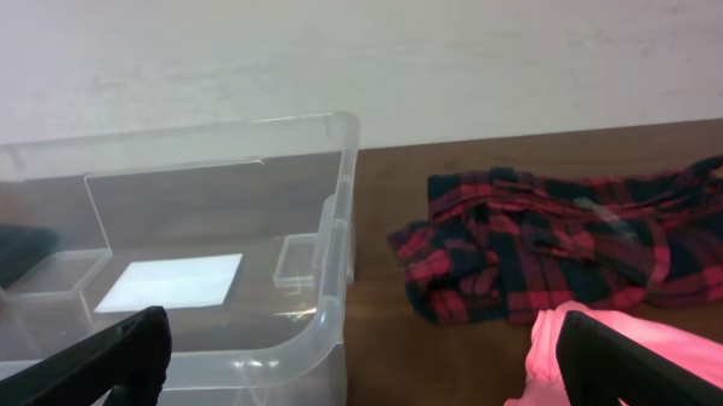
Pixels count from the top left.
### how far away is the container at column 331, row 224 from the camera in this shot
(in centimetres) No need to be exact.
roughly 22cm

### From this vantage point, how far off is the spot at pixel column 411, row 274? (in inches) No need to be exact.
roughly 12in

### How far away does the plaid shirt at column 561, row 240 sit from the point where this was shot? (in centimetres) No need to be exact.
roughly 30cm

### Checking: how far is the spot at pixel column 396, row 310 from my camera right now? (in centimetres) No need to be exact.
roughly 33cm

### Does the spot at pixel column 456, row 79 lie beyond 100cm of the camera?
no

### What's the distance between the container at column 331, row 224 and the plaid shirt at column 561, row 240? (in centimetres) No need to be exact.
roughly 19cm

